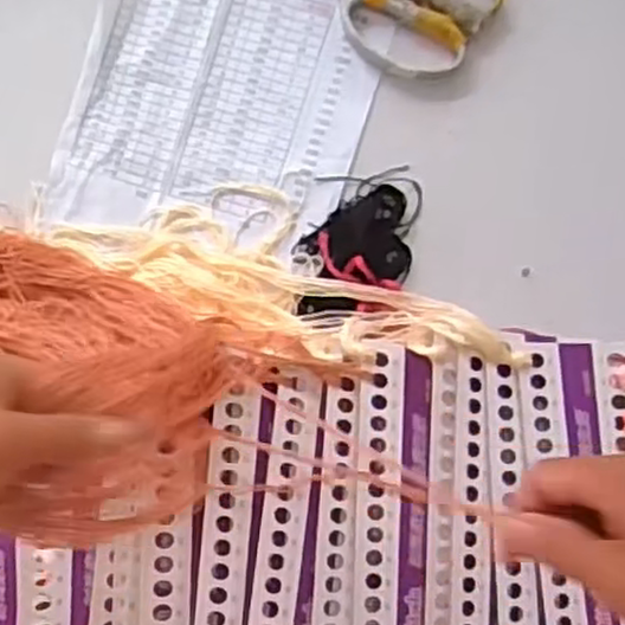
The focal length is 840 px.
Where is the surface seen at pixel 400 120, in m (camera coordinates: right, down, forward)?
(0.058, -0.130, 0.608)

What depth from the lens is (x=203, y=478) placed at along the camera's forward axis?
1.530ft

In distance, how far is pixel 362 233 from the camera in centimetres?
57.4

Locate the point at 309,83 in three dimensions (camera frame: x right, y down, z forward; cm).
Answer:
(-0.4, -15.9, 61.7)

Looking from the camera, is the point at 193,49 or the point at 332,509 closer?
the point at 332,509

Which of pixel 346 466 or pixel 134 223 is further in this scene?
pixel 134 223

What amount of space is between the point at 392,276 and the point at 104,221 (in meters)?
0.209

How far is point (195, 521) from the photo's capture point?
466mm

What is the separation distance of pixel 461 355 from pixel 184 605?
0.225 metres

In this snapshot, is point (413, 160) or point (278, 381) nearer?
point (278, 381)

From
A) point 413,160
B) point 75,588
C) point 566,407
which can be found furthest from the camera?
point 413,160

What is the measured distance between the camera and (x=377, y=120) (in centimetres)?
61.0

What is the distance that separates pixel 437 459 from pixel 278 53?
1.015 ft

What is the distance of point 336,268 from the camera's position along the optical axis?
1.875 feet

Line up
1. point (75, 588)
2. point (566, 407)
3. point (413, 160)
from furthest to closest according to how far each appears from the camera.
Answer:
point (413, 160)
point (566, 407)
point (75, 588)

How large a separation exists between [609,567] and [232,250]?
0.338m

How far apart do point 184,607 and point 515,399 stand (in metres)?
0.241

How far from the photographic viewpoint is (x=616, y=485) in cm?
35.5

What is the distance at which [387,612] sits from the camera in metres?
0.482

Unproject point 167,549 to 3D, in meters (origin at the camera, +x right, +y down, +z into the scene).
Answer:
(-0.082, 0.136, 0.459)

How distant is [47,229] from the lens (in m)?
0.597

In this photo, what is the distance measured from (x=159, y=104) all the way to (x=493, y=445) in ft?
1.090

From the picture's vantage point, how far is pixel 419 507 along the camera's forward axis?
50.6cm
